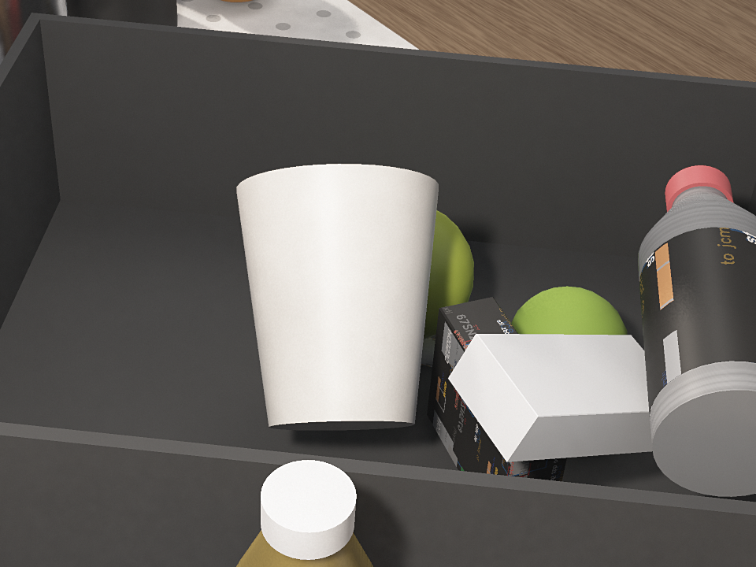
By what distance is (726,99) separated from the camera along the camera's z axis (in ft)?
2.30

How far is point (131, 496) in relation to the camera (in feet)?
1.62

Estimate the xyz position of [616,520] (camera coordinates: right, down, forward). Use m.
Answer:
(0.084, 0.084, 0.478)

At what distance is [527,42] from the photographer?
2846 millimetres

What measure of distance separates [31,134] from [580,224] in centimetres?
30.5

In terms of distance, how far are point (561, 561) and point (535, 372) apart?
7.7cm

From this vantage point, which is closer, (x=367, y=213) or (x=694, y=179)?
(x=367, y=213)

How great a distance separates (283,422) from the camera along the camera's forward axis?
0.57 metres

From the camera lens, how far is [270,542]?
42.3cm

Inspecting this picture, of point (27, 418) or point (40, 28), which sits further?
point (40, 28)

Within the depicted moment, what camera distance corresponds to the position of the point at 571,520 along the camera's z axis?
48.1cm

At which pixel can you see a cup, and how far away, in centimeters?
[339, 291], 56.0 centimeters

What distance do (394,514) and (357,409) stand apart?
80mm

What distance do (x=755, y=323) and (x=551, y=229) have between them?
253mm

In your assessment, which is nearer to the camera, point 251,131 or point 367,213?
point 367,213

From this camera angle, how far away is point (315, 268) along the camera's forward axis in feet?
1.84

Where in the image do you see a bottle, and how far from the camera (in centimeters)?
(702,335), 51.8 centimeters

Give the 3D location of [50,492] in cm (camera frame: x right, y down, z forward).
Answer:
(-12.0, 7.7, 49.6)

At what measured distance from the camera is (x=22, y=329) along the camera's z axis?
69.5 cm
